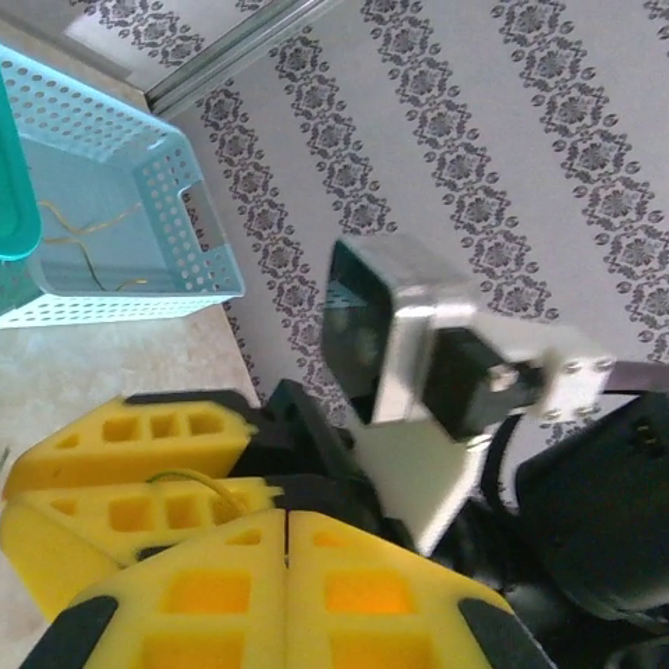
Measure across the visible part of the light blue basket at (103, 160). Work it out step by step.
Actual span ≈ 21.4 cm
Opposite edges: (90, 88), (103, 321)
Span in pixels = sqrt((103 - 90)^2 + (321 - 88)^2) = 233 px
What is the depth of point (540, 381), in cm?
13.1
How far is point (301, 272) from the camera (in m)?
0.772
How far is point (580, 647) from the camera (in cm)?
19.8
